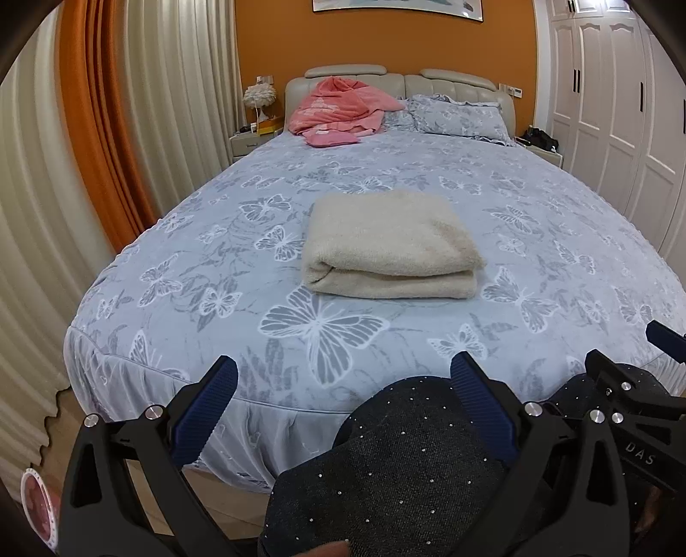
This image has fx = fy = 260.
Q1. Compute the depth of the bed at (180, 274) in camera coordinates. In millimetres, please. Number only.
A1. 395

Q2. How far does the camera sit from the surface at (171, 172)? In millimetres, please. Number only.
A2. 1244

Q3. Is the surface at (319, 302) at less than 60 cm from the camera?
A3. yes

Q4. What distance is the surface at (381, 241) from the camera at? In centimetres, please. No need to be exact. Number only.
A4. 32

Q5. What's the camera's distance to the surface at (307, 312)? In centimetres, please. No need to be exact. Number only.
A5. 32

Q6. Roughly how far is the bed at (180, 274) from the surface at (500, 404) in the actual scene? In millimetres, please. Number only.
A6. 468

